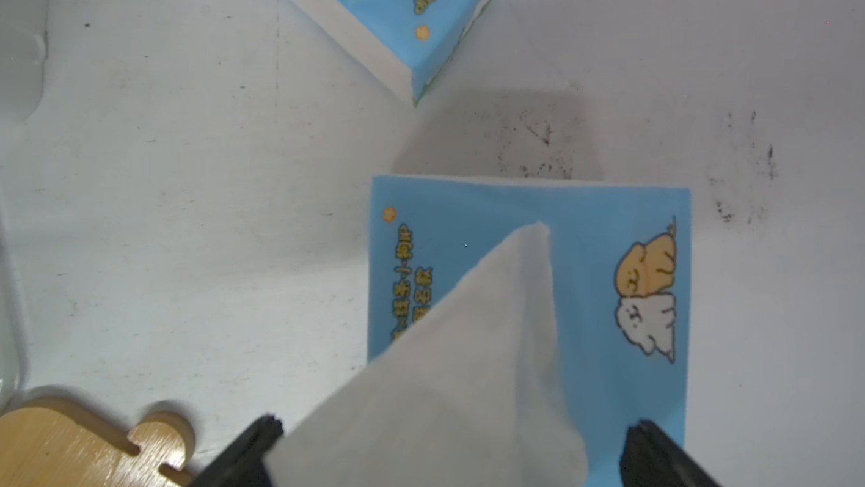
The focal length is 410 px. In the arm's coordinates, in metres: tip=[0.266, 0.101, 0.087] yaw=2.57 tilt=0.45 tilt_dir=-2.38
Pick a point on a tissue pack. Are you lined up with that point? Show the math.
Tissue pack: at (612, 232)
Where the gripper would land: (426, 327)
Offset right in the image ≈ 0.050 m
Offset up in the image ≈ 0.044 m
Image right, in the arm's axes = (cos(yaw), sin(yaw)) = (cos(2.57), sin(2.57)) = (-0.841, 0.541)
Image up, in the arm's axes = (-sin(yaw), cos(yaw)) = (-0.541, -0.841)
Move = offset right × image right + offset up × image up = 0.050 × (-0.841, 0.541) + 0.044 × (-0.541, -0.841) = (-0.066, -0.010) m
Target = tip + move = (0.266, 0.101) + (-0.066, -0.010) = (0.200, 0.091) m
Length of the move = √((-0.066)² + (-0.010)²) = 0.067 m
Lined up (within 0.02 m)? 0.067 ≥ 0.02, so no
